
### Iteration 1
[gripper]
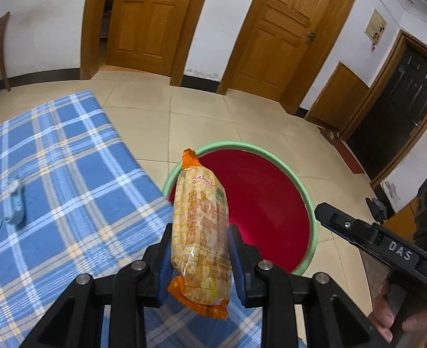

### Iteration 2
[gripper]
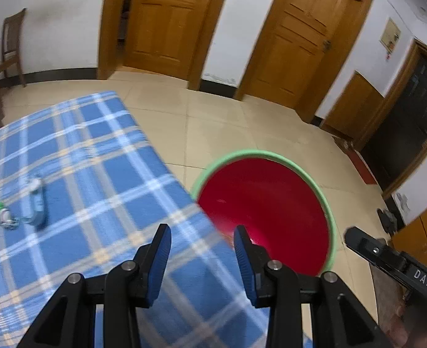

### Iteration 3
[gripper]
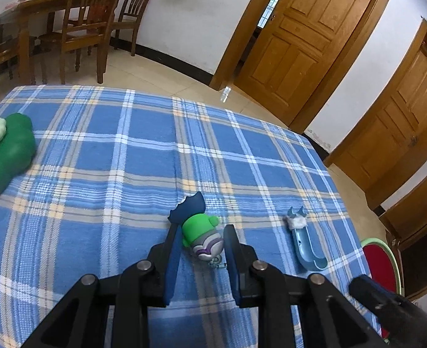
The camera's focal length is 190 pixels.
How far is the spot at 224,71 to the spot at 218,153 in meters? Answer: Around 1.67 m
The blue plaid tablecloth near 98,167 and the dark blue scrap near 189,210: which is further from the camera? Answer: The blue plaid tablecloth
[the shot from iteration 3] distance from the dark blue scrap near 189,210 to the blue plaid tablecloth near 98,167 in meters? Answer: Around 0.09 m
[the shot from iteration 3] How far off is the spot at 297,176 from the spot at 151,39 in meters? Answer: Around 2.11 m
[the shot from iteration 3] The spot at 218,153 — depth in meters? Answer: Around 0.22 m
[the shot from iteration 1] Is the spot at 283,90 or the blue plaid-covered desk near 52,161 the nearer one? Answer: The blue plaid-covered desk near 52,161
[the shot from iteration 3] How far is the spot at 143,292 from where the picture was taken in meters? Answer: Around 0.06 m
